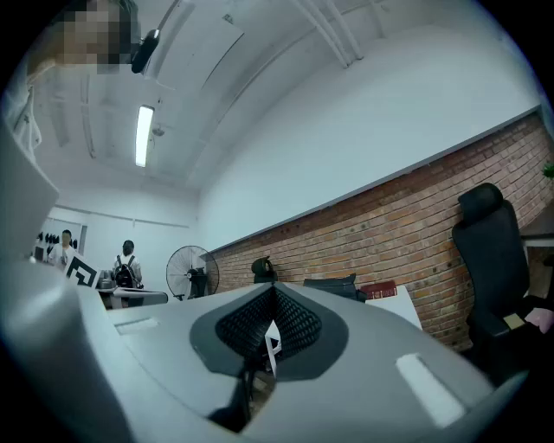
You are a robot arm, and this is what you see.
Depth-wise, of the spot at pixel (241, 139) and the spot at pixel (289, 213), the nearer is the spot at pixel (289, 213).
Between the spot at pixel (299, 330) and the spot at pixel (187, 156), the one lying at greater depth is the spot at pixel (187, 156).
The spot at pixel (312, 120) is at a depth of 1.0 metres.
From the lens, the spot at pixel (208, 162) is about 2.2 metres away.
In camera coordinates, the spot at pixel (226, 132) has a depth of 1.7 metres.
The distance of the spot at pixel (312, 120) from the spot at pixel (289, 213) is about 0.9 metres.
